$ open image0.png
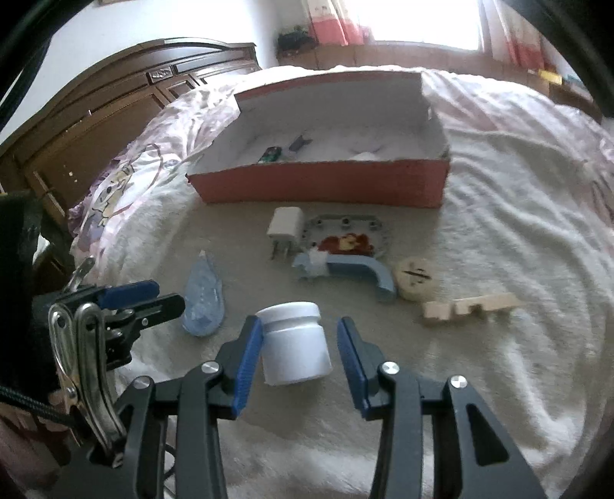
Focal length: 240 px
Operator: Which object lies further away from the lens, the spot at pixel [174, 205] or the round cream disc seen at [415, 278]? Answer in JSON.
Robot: {"answer": "spot at pixel [174, 205]"}
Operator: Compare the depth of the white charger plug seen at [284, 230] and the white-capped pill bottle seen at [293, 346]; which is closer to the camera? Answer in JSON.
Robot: {"answer": "white-capped pill bottle"}
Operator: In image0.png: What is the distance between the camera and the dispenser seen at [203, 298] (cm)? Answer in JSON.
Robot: {"answer_cm": 18.6}
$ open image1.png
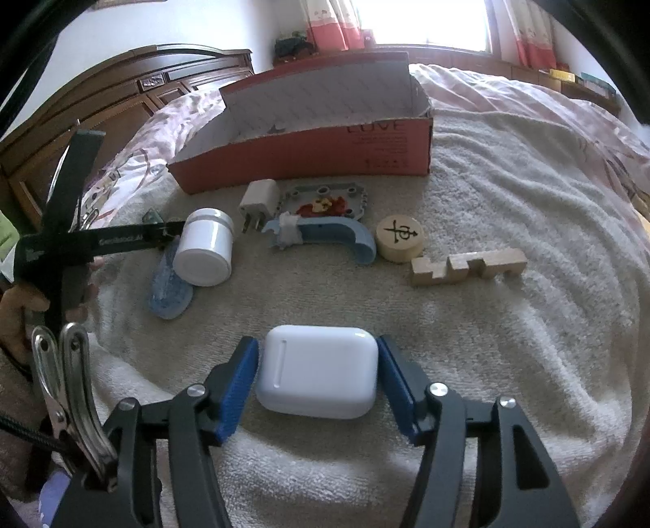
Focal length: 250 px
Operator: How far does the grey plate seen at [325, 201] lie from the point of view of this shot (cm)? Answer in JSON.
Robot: {"answer_cm": 16.4}
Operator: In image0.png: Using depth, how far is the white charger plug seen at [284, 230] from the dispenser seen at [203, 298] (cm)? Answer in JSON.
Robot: {"answer_cm": 8.8}
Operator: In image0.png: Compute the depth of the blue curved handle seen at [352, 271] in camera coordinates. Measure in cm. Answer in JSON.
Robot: {"answer_cm": 16.5}
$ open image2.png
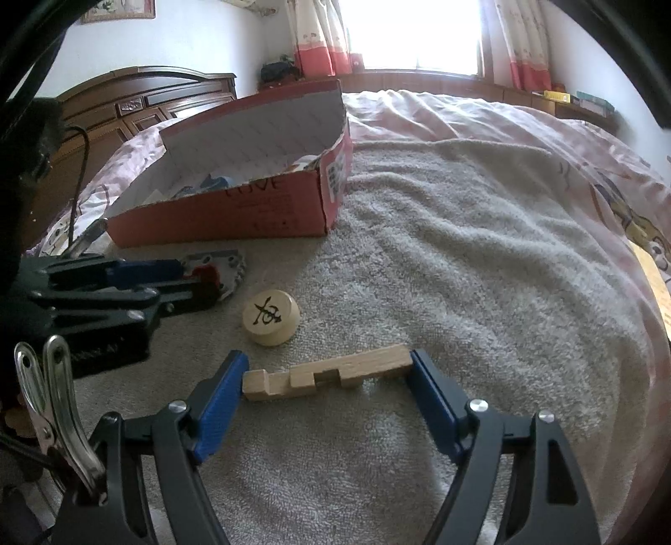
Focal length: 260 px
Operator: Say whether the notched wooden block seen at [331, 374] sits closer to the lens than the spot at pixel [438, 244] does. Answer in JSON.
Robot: {"answer": true}
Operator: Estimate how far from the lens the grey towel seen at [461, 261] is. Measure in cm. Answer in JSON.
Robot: {"answer_cm": 14.5}
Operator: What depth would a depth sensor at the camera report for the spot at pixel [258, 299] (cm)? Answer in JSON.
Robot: {"answer_cm": 14.0}
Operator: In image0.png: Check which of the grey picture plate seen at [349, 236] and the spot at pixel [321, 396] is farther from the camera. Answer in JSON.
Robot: {"answer": "grey picture plate seen at [349, 236]"}
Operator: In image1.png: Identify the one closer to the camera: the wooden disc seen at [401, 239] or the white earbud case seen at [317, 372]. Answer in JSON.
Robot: {"answer": "white earbud case"}
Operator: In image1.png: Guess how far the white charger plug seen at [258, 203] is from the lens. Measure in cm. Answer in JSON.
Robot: {"answer_cm": 17.3}
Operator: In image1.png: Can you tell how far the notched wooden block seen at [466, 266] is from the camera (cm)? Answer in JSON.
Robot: {"answer_cm": 11.7}
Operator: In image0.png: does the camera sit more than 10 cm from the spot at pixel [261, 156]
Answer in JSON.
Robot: {"answer": true}
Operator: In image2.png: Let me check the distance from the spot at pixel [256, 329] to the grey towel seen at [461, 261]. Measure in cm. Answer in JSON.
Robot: {"answer_cm": 12.8}
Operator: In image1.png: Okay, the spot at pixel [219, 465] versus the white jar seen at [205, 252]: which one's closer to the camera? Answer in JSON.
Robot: {"answer": "spot at pixel [219, 465]"}
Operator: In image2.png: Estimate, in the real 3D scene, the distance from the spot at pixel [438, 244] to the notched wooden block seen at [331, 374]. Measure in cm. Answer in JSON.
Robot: {"answer_cm": 10.9}
